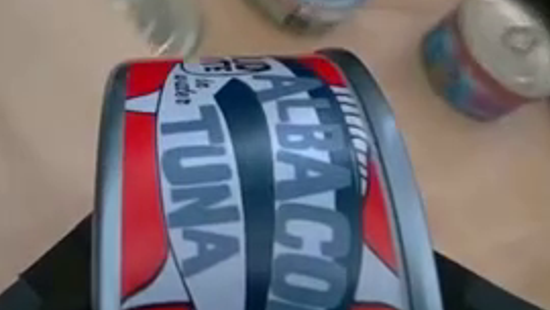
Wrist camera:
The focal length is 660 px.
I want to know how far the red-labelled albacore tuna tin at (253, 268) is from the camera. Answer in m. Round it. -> 0.07 meters.
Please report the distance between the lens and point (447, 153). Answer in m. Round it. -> 0.47 meters.
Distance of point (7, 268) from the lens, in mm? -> 144 millimeters.
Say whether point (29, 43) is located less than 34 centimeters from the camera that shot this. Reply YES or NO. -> YES.
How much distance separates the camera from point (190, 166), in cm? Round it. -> 8 centimeters.
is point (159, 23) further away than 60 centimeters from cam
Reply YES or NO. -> NO.
